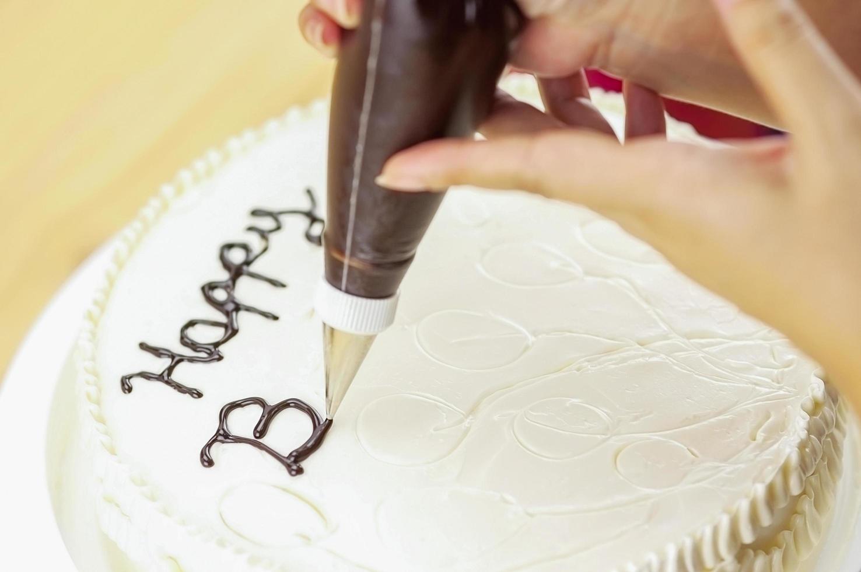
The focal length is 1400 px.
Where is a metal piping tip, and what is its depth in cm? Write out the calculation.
Position in the image: (342, 363)
Opposite edges: (330, 418), (348, 333)
Apparent span = √((348 - 330)² + (418 - 333)²) = 87 px
Real span ≈ 2.5 cm
Distance from the camera = focal length × real span / apparent span = 1400 × 2.5 / 87 = 40.2 cm
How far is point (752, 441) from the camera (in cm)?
40.4
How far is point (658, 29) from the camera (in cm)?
38.1
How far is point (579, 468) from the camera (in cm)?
39.8
